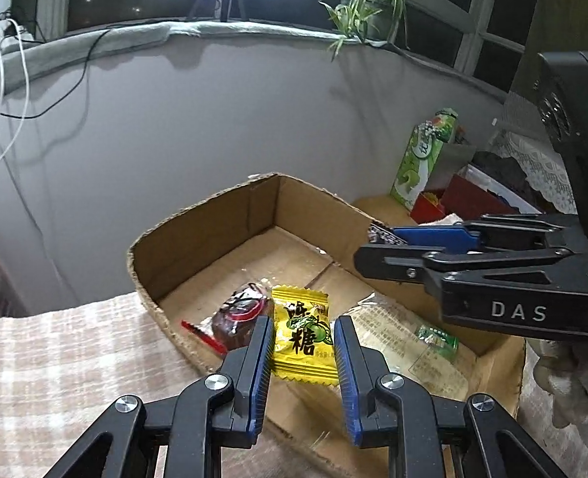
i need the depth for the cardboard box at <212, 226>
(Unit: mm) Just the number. 242
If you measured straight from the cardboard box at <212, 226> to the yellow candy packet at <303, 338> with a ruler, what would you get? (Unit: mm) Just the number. 151
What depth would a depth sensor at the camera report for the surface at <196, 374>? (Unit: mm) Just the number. 184
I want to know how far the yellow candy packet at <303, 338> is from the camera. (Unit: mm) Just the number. 118
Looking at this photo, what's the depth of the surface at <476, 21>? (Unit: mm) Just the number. 1343
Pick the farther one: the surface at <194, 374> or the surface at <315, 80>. surface at <315, 80>
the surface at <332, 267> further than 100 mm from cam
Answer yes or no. yes
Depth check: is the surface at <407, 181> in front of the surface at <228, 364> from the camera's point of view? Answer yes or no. no
